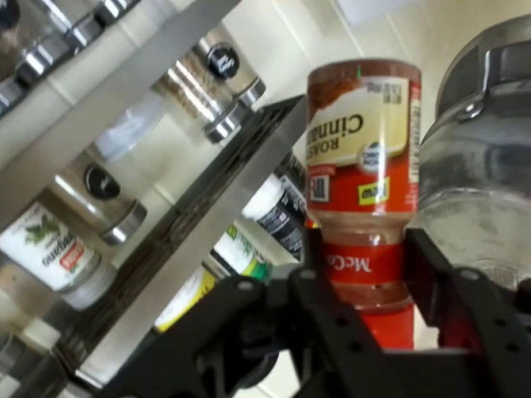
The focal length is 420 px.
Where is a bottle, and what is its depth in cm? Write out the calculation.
Pixel: (364, 92)
Endpoints: (309, 185), (418, 187)
Size in the image = √((418 - 309)² + (187 - 185)²) = 109 px
Physical size ≈ 3.9 cm
Depth = focal length × physical size / size in the image = 420 × 3.9 / 109 = 15.0 cm
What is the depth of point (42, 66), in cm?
29.7
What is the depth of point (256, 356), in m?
0.120
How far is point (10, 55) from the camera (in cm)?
29.3
